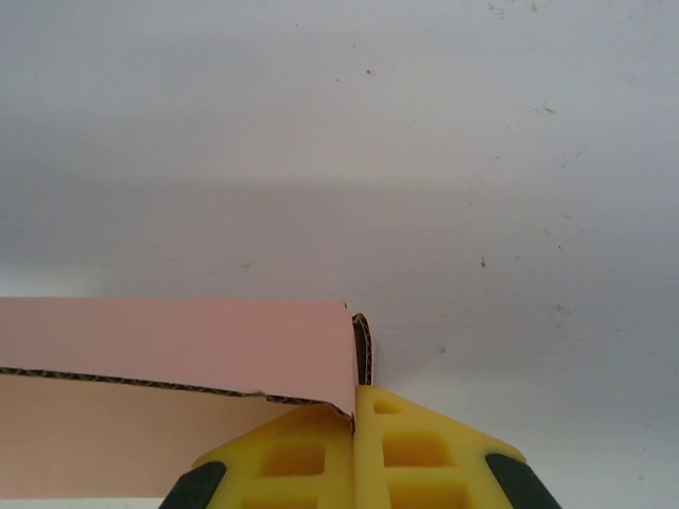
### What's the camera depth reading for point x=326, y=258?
21.1 centimeters

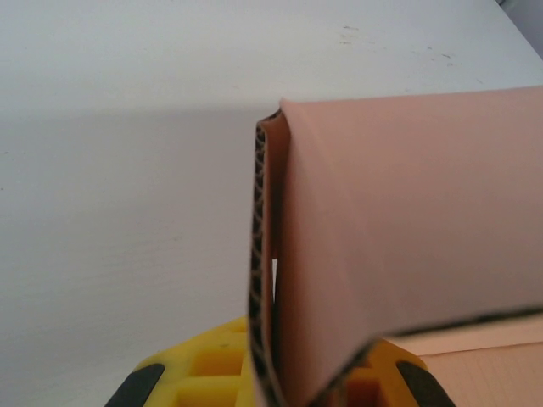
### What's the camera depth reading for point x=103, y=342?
16.7 centimeters

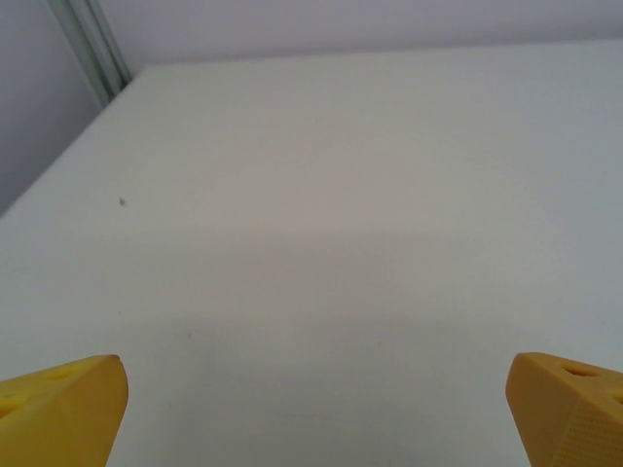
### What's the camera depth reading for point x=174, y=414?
16.3 centimeters

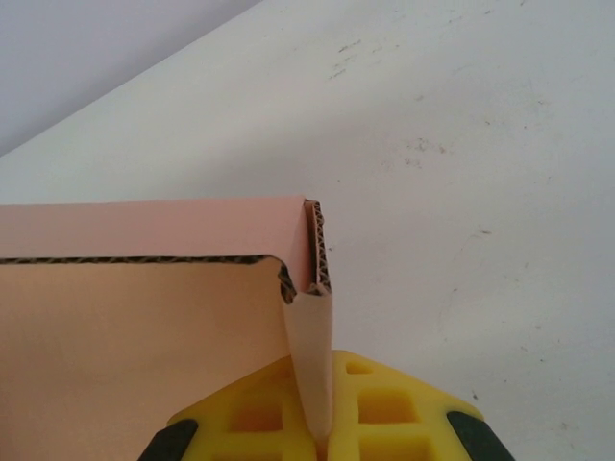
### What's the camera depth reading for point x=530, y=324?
20.4 centimeters

